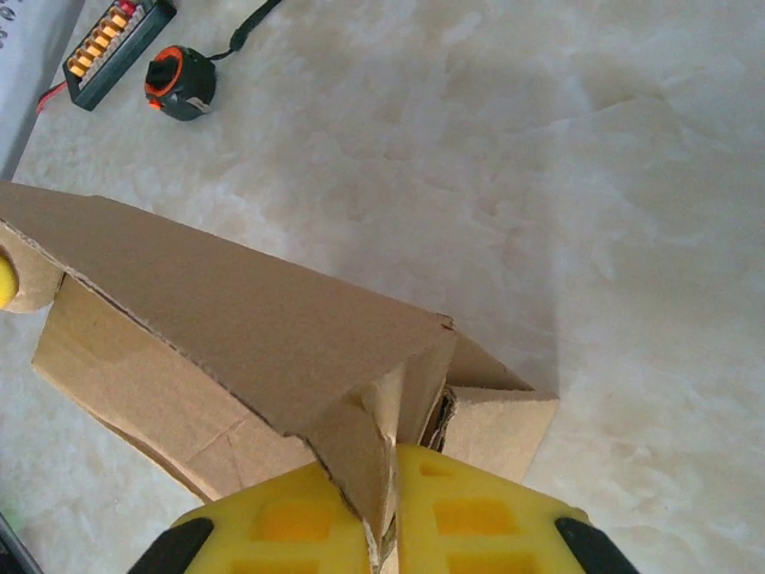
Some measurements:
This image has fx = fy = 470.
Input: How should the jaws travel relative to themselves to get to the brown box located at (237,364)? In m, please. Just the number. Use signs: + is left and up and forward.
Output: [0.023, 0.031, -0.009]
